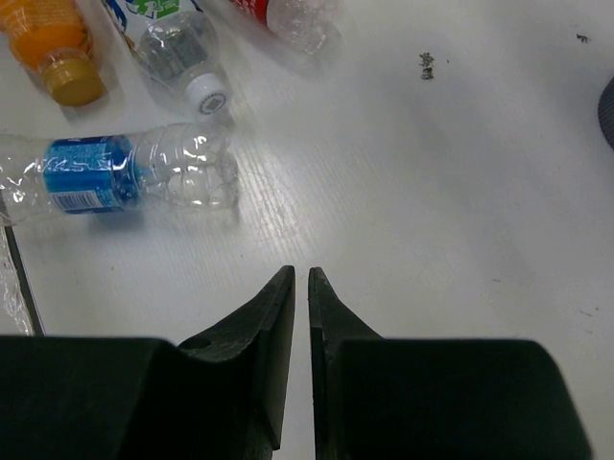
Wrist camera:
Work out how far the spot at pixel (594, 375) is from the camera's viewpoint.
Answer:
0.30 metres.
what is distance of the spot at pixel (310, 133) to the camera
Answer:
Looks like 0.33 metres.
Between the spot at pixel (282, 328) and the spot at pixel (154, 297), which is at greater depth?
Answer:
the spot at pixel (154, 297)
